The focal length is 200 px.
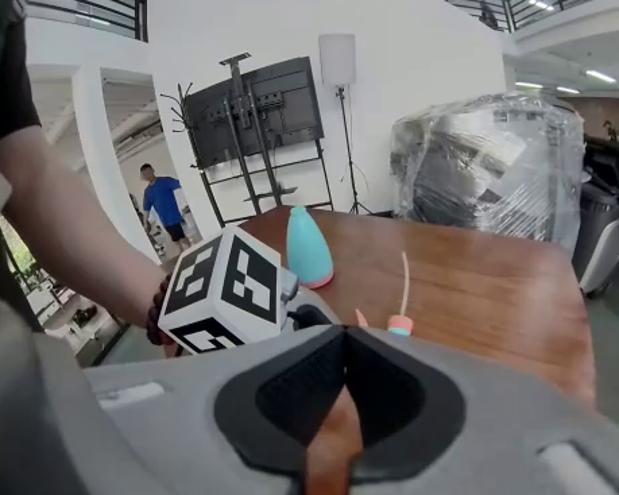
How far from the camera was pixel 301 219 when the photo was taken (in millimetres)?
332

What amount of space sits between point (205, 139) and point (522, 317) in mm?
2004

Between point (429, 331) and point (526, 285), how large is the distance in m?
0.192

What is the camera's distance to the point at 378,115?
1.387 meters

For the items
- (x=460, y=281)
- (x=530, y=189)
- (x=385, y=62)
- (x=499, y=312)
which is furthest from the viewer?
(x=385, y=62)

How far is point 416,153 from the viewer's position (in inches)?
19.65

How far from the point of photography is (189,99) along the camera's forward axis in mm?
1367

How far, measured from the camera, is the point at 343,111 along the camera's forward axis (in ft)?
4.544

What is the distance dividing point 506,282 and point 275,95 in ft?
5.514

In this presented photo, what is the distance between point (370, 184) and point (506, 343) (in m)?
1.697

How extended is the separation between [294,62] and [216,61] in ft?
2.632

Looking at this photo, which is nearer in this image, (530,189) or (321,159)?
(530,189)

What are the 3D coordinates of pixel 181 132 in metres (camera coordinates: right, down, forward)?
(-1.374, -1.125, 1.801)

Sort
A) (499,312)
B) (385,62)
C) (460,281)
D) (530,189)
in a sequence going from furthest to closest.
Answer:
(385,62) > (530,189) > (460,281) > (499,312)

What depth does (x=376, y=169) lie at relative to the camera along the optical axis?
161.7 centimetres

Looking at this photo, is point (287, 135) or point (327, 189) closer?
point (287, 135)

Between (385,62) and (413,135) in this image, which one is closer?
(413,135)

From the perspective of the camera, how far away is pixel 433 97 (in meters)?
1.257

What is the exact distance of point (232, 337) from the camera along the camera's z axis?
0.116 m

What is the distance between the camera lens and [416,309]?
0.271m

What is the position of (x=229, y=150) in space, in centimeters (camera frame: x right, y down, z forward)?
(-66.3, -75.8, 151.6)

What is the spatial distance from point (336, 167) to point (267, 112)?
0.719m

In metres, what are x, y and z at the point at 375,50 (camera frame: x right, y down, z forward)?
(0.469, -1.574, 1.134)
